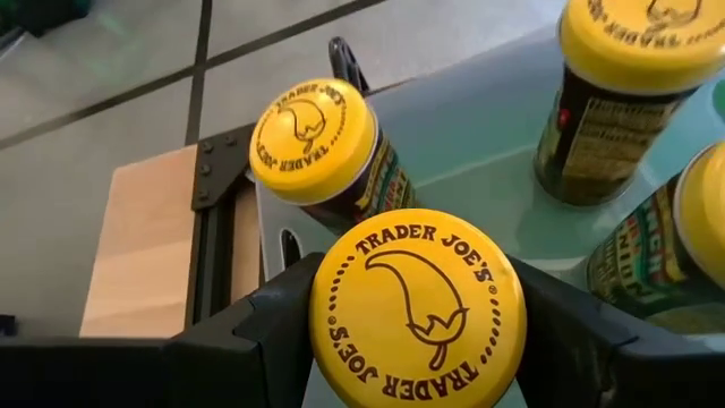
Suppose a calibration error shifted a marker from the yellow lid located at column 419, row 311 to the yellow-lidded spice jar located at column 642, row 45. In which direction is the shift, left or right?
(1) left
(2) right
(2) right
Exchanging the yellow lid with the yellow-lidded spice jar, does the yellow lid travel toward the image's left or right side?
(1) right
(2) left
(1) right
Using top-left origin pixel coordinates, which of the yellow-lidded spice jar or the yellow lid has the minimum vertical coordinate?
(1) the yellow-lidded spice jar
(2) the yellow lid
(1) the yellow-lidded spice jar
